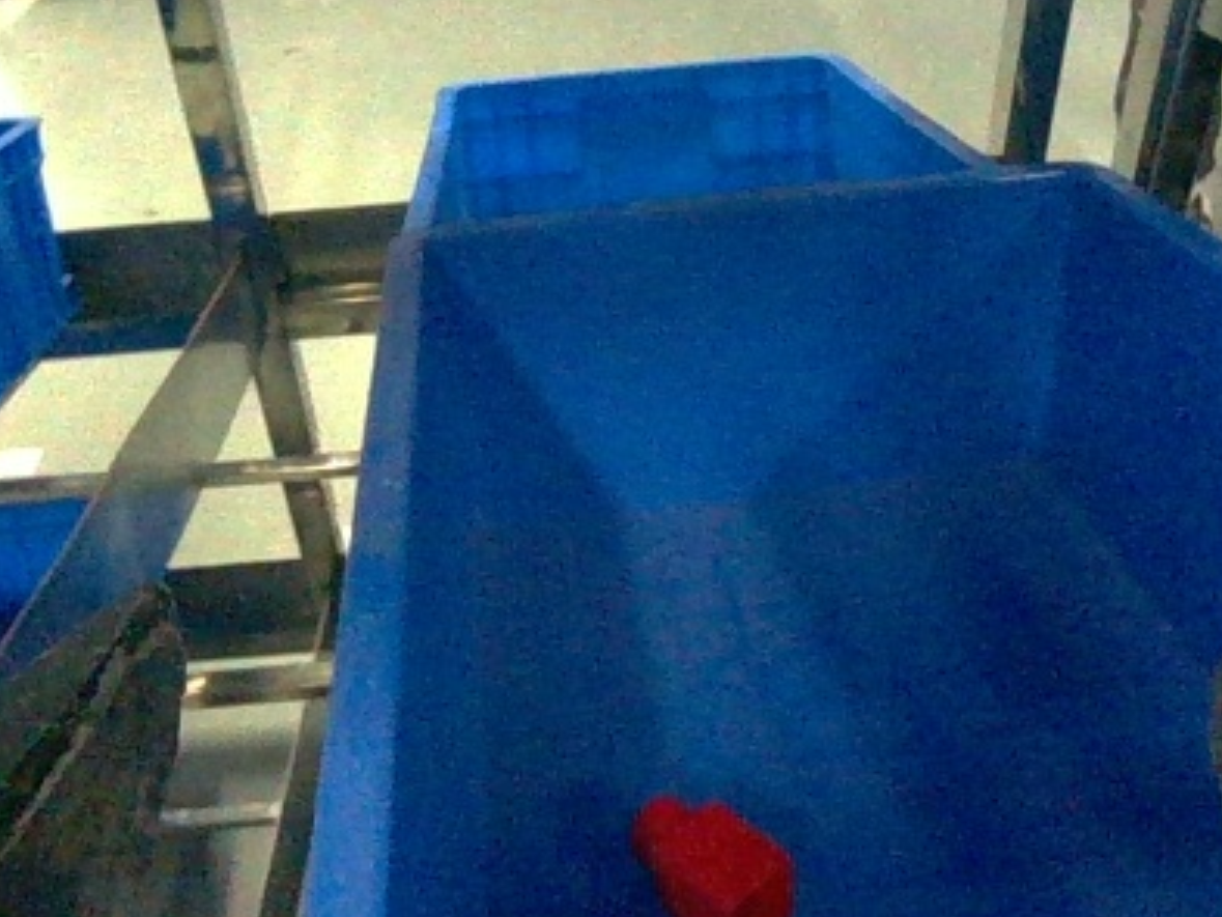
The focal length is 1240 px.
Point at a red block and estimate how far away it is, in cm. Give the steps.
Position in the image: (716, 875)
Endpoints: (672, 916), (748, 825)
Span in the image = √((748 - 672)² + (916 - 825)²) = 119 px
Actual span ≈ 4.0 cm
Distance from the camera = focal length · actual span / span in the image = 1240 · 4.0 / 119 = 41.7 cm
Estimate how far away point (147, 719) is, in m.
0.09
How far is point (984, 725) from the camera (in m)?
0.51
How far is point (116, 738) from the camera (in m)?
0.08
